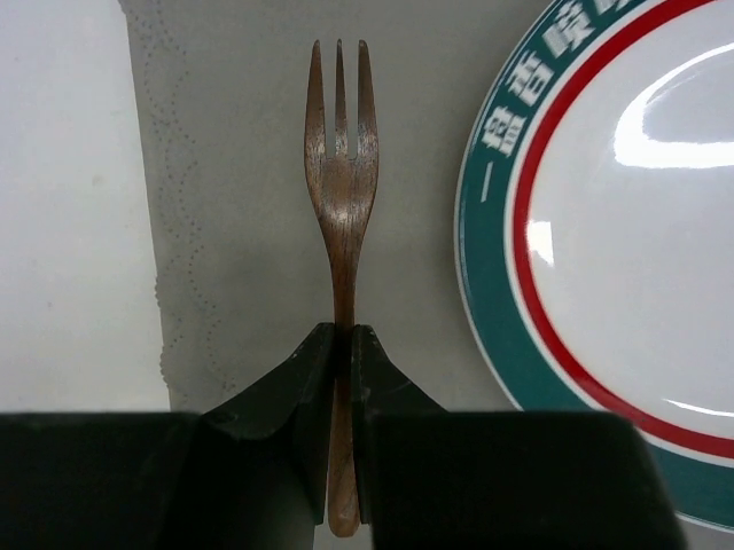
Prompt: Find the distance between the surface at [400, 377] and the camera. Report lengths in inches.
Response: 3.7 in

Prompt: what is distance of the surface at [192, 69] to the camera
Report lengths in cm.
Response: 18.5 cm

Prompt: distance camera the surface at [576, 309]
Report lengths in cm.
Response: 16.8 cm

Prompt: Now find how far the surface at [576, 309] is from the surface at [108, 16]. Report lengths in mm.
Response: 249 mm

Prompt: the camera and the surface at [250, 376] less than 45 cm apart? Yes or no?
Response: yes

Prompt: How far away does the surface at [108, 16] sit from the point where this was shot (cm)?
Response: 21.2 cm

